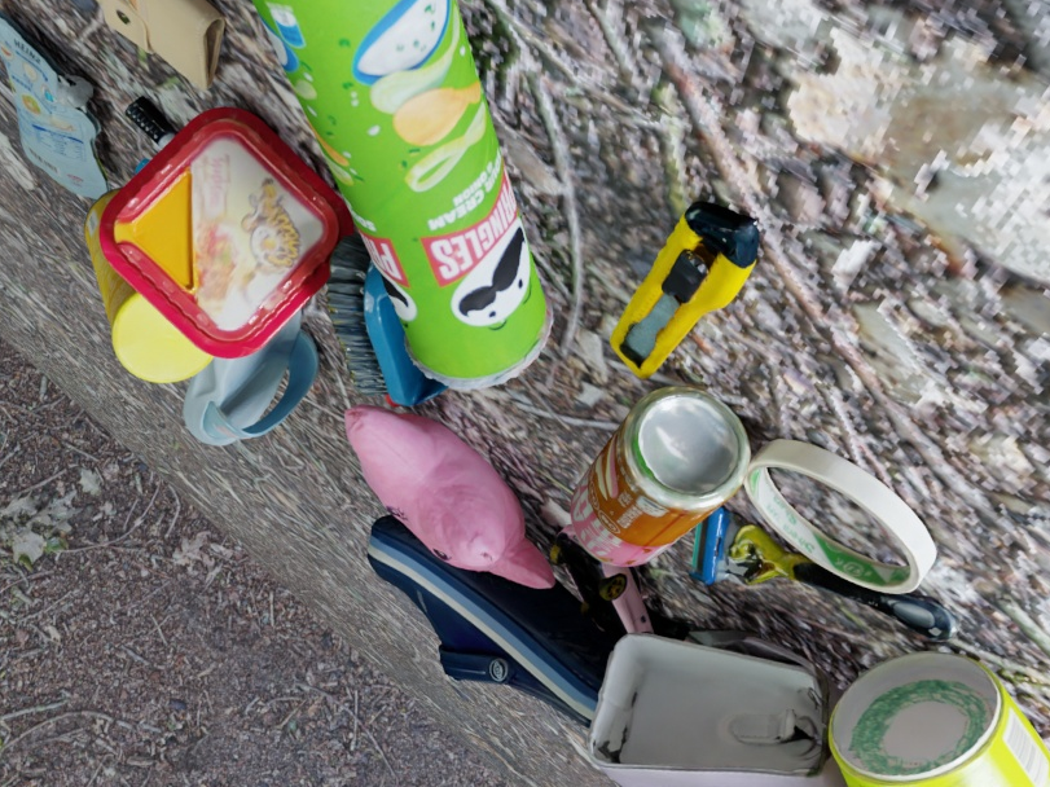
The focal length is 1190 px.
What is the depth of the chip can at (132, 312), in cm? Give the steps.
Edges: (91, 206), (189, 379)
True span across the line of sight ≈ 14.3 cm
Span in the image = sqrt((189 - 91)^2 + (379 - 206)^2) = 199 px
Depth = focal length * true span / span in the image = 1190 * 14.3 / 199 = 85.5 cm
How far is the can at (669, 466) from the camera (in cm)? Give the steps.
Edges: (721, 401), (599, 560)
True span across the line of sight ≈ 9.9 cm
Span in the image = sqrt((721 - 599)^2 + (560 - 401)^2) = 200 px
Depth = focal length * true span / span in the image = 1190 * 9.9 / 200 = 58.9 cm
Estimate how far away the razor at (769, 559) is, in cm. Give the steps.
Edges: (697, 527), (950, 638)
True span across the line of sight ≈ 13.3 cm
Span in the image = sqrt((950 - 697)^2 + (638 - 527)^2) = 276 px
Depth = focal length * true span / span in the image = 1190 * 13.3 / 276 = 57.3 cm
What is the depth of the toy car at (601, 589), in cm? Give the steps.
Edges: (565, 528), (633, 633)
True span across the line of sight ≈ 8.5 cm
Span in the image = sqrt((633 - 565)^2 + (633 - 528)^2) = 125 px
Depth = focal length * true span / span in the image = 1190 * 8.5 / 125 = 80.9 cm
